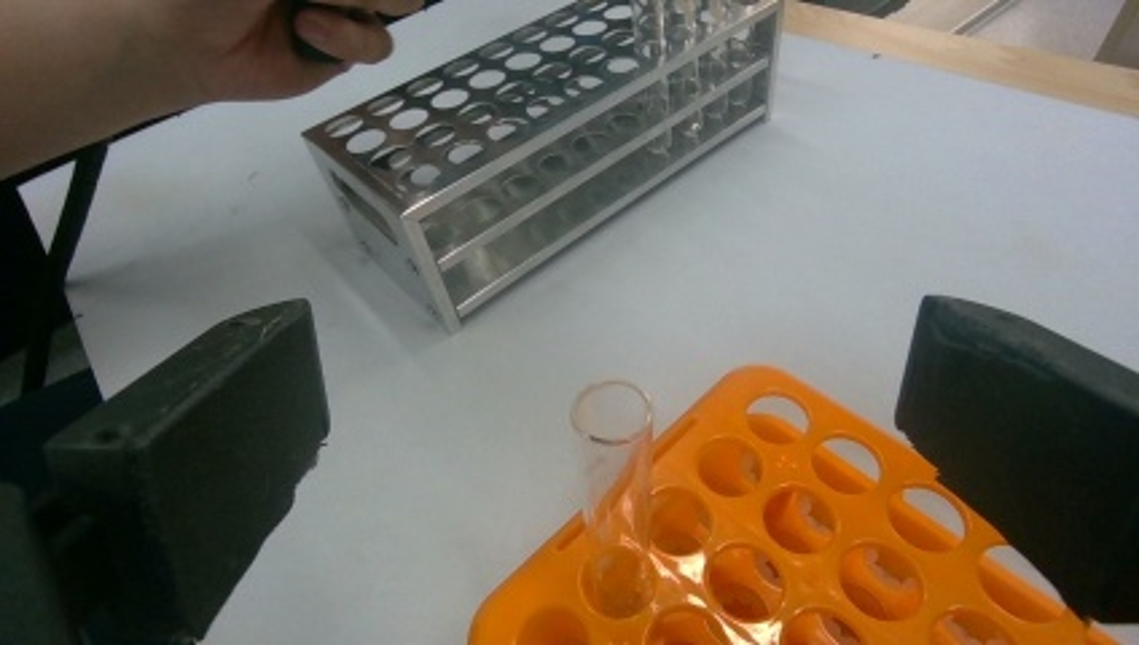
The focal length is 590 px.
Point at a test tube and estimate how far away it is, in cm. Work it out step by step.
Position in the image: (611, 415)
Edges: (584, 499), (648, 499)
Span in the image = 648 - 584 = 64 px
True span ~ 1.3 cm
Distance = focal length * true span / span in the image = 590 * 1.3 / 64 = 12.0 cm
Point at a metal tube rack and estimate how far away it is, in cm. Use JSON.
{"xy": [492, 157], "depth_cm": 24.4}
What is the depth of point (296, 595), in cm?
20.6
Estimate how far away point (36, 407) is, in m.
0.346
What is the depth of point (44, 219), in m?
0.406
